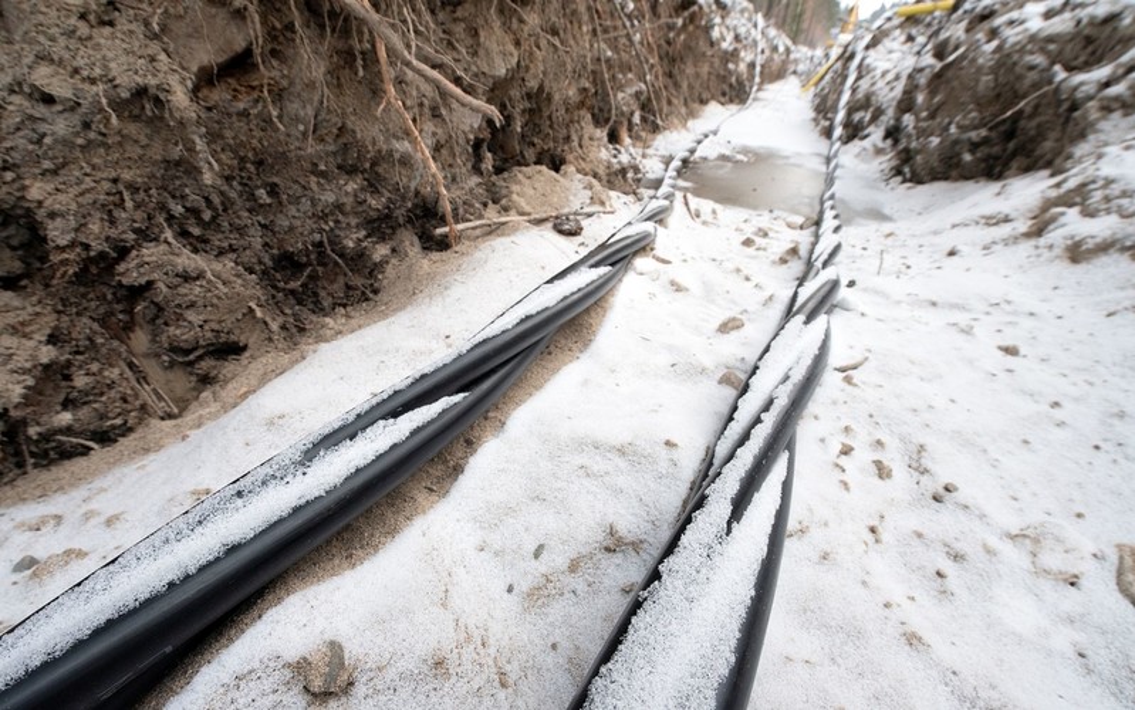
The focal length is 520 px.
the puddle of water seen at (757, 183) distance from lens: 201.6 centimeters
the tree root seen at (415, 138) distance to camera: 90.5 centimeters
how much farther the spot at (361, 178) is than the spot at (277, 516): 47.4 centimeters
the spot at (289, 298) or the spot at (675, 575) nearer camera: the spot at (675, 575)
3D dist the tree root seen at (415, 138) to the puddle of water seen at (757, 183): 152.7 centimeters
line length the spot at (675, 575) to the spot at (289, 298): 81.0 centimeters
